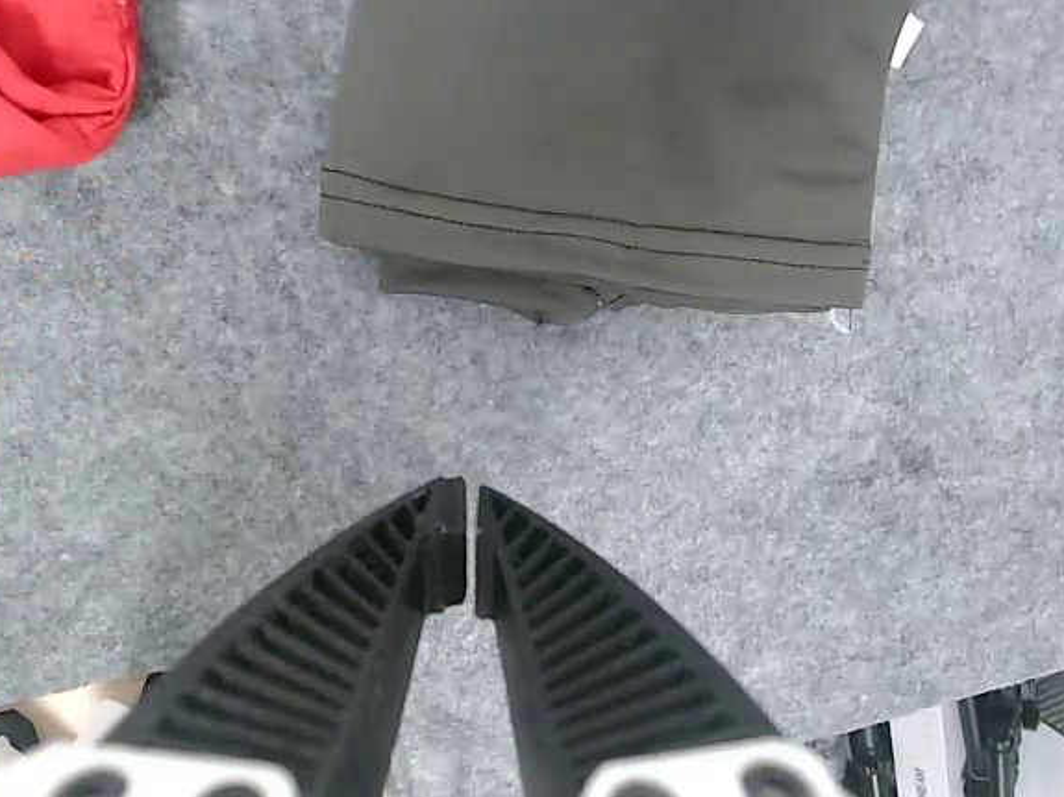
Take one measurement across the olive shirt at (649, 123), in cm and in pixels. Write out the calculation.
True span ≈ 15.1 cm
Edges: (330, 123), (879, 123)
Apparent span = 879 - 330 = 549 px
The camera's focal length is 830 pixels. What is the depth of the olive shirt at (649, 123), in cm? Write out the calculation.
Distance = focal length × true span / apparent span = 830 × 15.1 / 549 = 22.8 cm
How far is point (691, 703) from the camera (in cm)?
8.7
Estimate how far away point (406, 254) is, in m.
0.23
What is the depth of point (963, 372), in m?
0.29
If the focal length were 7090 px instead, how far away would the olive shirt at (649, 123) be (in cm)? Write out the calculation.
Distance = focal length × true span / apparent span = 7090 × 15.1 / 549 = 195.0 cm
